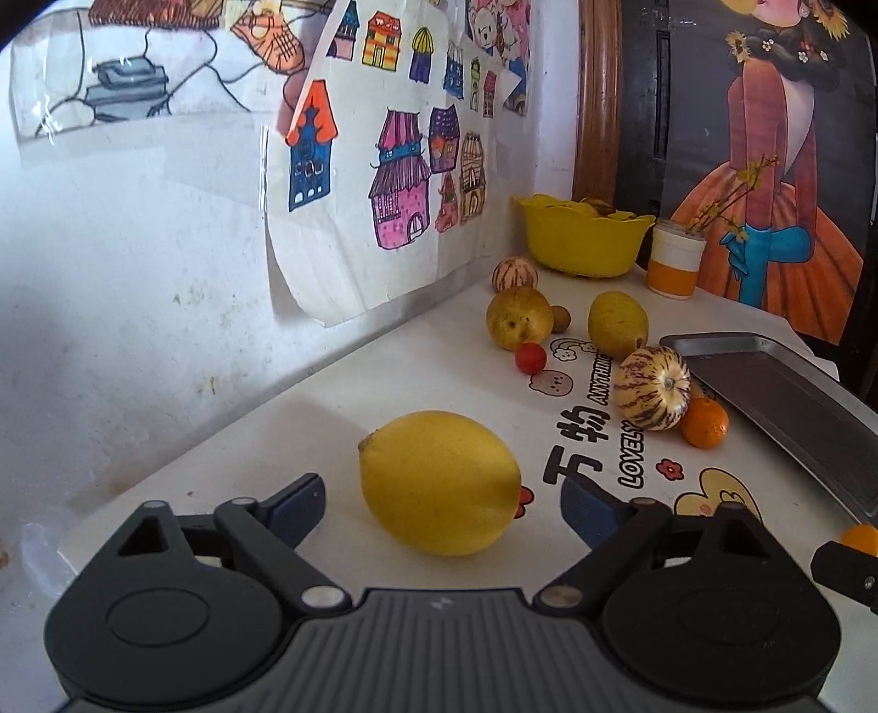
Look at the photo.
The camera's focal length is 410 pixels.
With a close-up lens at one fixed working distance, which of the yellow bowl at pixel (571, 241) or the large yellow lemon at pixel (440, 481) would take more scanning to image completely?
(A) the yellow bowl (B) the large yellow lemon
A
Which side, left or right, should the arm veer to deliberately nudge the metal tray at pixel (760, 365)?
(A) left (B) right
B
Which border of the image, right or left, is nearer to the metal tray at pixel (760, 365)?
(A) left (B) right
B
